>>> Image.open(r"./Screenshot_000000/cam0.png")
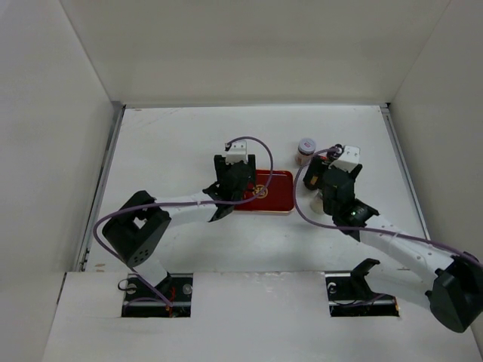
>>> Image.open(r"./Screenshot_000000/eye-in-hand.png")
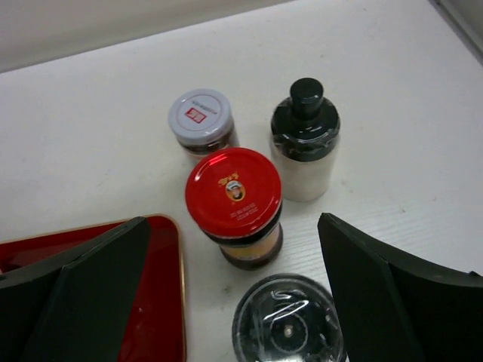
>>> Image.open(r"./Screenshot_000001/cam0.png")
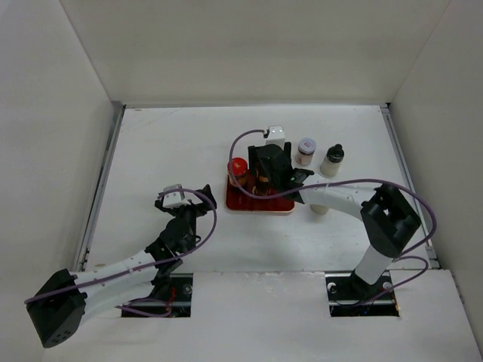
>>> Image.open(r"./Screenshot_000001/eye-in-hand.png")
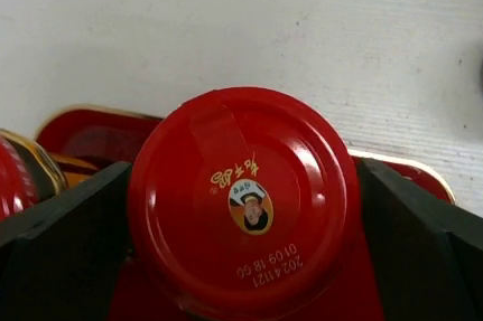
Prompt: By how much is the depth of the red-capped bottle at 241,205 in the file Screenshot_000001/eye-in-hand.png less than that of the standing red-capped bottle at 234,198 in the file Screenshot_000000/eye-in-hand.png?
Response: 7.5cm

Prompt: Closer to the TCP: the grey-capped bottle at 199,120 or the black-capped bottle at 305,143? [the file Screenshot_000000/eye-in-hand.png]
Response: the black-capped bottle

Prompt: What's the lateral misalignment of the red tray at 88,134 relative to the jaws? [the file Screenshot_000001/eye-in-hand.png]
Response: 9.6cm left

